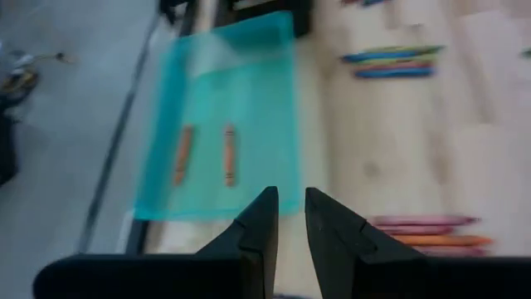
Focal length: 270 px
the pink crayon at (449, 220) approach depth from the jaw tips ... 121 millimetres.
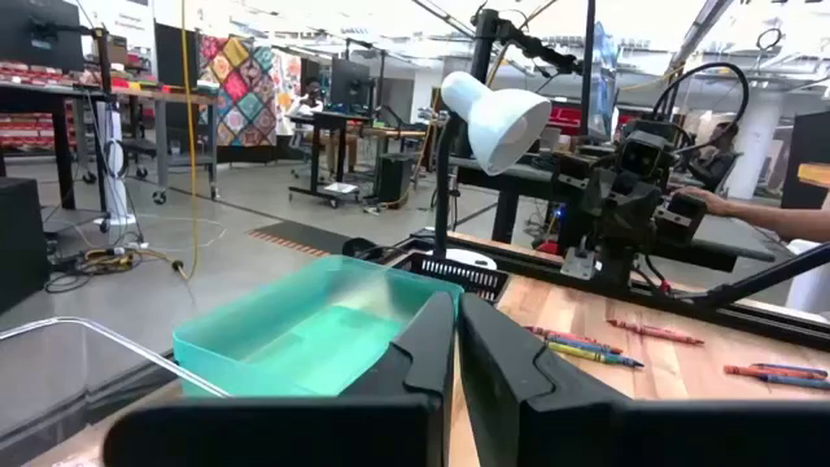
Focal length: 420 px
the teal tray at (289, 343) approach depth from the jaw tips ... 294 millimetres.
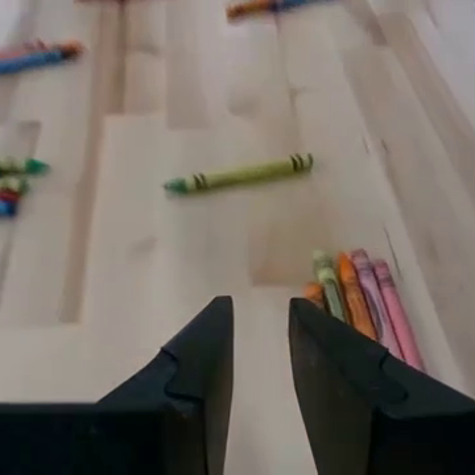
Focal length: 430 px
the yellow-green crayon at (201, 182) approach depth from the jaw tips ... 154 millimetres.
